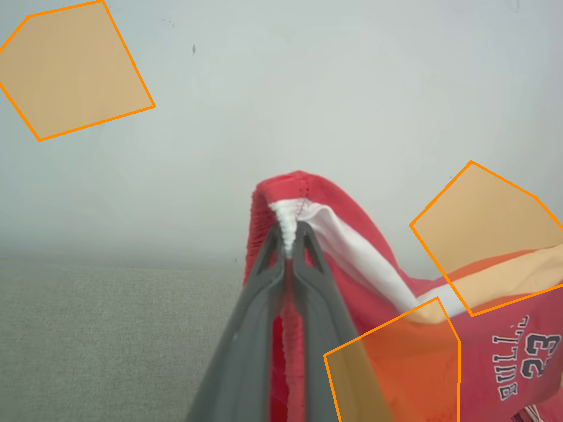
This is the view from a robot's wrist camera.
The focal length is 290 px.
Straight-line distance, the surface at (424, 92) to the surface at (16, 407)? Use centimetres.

61.5

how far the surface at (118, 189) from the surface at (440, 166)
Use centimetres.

58.6

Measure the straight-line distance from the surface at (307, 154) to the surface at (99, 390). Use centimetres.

40.5

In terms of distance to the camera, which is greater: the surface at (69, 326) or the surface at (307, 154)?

surface at (307, 154)

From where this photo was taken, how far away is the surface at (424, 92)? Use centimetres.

47.1

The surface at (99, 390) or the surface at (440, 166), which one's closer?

surface at (99, 390)

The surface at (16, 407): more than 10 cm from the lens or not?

yep

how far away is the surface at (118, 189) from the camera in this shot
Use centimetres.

41.4

